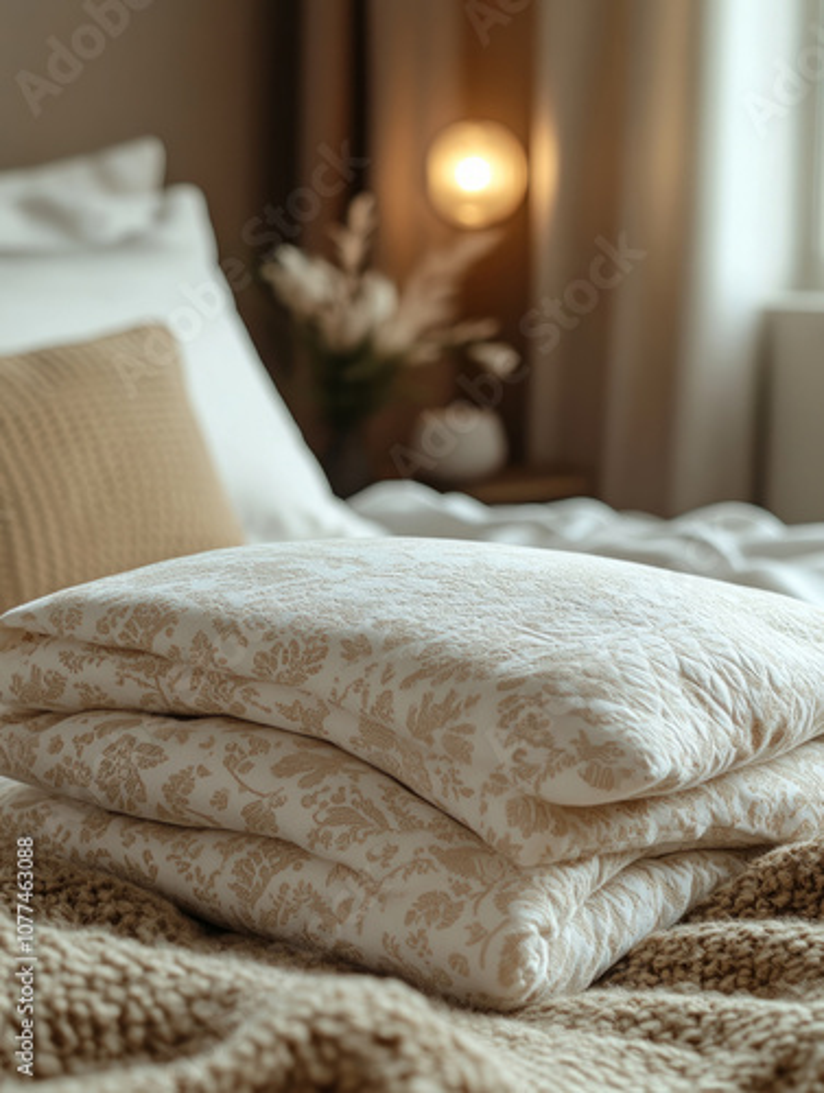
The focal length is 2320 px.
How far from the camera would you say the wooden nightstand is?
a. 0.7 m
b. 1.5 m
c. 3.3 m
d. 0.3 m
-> c
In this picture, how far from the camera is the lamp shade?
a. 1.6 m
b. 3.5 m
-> b
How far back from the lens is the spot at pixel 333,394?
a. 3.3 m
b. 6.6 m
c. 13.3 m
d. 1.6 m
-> a
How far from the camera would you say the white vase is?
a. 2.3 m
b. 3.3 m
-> b
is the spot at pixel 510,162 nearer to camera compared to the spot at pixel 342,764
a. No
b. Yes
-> a
